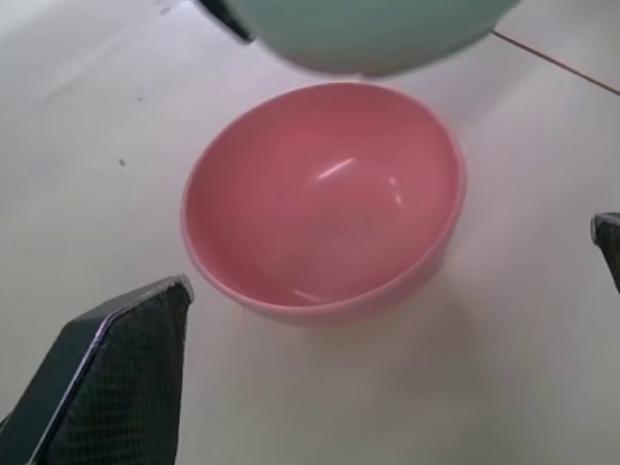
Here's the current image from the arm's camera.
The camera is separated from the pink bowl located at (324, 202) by 33.4 centimetres.
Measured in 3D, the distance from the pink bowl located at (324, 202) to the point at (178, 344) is 24.1 centimetres.
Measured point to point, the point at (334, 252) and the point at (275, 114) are 7.8 centimetres apart.
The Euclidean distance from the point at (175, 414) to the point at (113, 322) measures 2.1 centimetres.
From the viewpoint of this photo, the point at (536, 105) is 36.0 centimetres away.
